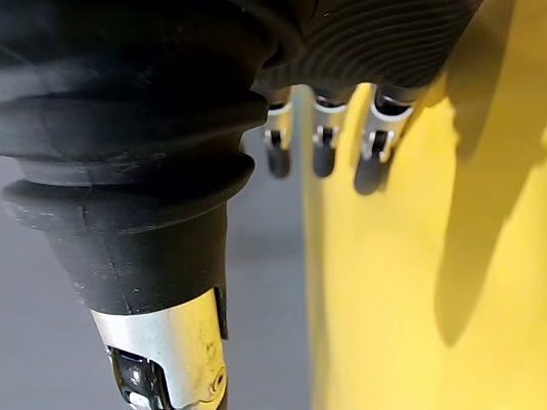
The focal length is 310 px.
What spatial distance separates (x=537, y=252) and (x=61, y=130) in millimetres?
116

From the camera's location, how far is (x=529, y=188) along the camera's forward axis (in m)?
0.088

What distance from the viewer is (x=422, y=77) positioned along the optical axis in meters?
0.102

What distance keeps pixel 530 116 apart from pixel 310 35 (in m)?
0.069

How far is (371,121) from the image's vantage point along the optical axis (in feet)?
0.451

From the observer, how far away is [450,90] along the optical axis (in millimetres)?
113

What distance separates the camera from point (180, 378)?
73mm

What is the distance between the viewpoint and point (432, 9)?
0.245ft

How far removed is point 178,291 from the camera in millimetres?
67

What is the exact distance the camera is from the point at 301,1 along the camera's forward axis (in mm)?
62

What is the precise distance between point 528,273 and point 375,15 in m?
0.082

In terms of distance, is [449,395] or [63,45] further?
[449,395]

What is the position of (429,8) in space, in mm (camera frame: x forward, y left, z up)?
(74, -37, 46)

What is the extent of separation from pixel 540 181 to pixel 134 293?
11.1 cm

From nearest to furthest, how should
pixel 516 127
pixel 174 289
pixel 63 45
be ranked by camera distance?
pixel 63 45 → pixel 174 289 → pixel 516 127

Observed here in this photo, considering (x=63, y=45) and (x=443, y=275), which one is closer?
(x=63, y=45)

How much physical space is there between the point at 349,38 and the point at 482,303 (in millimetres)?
89

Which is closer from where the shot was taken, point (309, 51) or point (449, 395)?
point (309, 51)

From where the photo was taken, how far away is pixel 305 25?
0.222 ft

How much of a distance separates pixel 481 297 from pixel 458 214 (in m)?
0.029

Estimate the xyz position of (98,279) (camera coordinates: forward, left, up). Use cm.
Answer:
(6.4, 3.6, -1.5)

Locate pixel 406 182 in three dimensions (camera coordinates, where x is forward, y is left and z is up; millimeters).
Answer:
(143, -63, 11)

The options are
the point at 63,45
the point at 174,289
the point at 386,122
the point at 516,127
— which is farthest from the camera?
the point at 386,122
